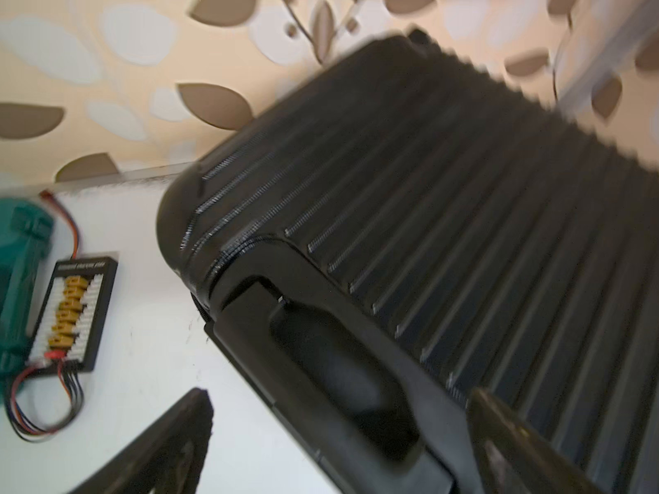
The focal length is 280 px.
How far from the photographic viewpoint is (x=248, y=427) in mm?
327

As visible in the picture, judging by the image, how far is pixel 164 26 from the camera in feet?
1.113

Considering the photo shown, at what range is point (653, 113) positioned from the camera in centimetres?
51.0

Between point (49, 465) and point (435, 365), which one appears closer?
point (435, 365)

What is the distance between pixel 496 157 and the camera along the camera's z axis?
0.764ft

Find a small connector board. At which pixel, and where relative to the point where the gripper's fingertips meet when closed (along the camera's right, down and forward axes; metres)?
[73, 312], offset (-0.322, 0.027, 0.262)

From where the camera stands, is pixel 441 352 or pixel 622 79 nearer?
pixel 441 352

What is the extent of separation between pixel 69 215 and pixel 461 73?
56.3cm

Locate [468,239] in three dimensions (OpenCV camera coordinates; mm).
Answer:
(102, -5, 197)

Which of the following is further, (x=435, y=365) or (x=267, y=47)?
(x=267, y=47)

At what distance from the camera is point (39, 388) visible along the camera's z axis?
1.093ft

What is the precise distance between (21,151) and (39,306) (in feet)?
0.731

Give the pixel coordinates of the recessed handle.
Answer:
(330, 364)

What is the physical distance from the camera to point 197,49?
0.367m

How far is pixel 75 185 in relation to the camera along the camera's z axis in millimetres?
458

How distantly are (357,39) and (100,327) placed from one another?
51.1cm

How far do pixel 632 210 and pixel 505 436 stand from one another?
26.5cm

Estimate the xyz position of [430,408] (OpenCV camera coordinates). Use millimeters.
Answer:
(57, 85, 153)

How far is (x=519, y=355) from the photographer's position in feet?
0.547
